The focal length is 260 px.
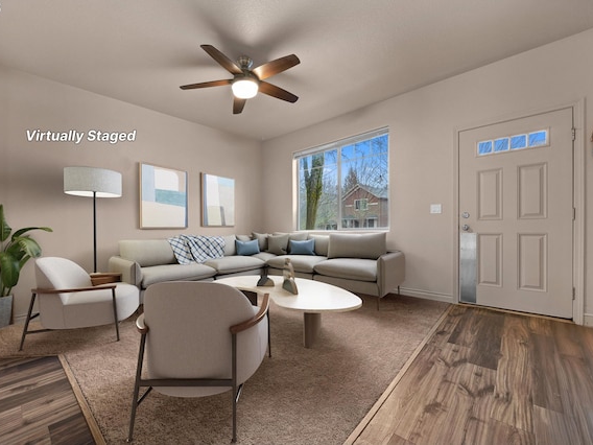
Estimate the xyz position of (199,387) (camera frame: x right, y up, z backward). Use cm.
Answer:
(-44, -75, -116)

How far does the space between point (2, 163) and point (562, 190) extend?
5755 millimetres

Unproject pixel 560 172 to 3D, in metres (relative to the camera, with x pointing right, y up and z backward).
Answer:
(2.60, 0.49, -2.64)

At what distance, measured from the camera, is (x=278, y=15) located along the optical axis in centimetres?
210

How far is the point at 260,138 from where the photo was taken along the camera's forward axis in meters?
5.27

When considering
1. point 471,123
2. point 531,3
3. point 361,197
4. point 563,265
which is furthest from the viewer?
point 361,197

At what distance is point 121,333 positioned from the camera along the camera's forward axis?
7.57 ft

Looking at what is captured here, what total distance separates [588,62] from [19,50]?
5439mm

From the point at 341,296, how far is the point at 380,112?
295 centimetres

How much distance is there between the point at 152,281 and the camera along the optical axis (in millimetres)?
2755

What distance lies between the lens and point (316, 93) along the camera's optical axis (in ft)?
11.3

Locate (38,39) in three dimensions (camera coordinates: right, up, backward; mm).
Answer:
(-2390, 1692, -2278)

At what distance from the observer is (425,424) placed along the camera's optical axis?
4.19 feet

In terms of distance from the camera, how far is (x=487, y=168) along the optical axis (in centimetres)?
302

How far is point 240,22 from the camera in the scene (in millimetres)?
2161

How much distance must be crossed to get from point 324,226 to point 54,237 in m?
3.81

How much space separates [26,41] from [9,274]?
2.17 metres

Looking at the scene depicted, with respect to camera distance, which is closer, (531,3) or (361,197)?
(531,3)

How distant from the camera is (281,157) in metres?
5.16

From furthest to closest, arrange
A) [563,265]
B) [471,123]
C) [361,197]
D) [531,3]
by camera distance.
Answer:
[361,197] → [471,123] → [563,265] → [531,3]

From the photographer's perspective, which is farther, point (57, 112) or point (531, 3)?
point (57, 112)

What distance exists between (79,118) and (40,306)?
2.37 metres

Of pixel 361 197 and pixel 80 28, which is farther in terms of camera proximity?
pixel 361 197
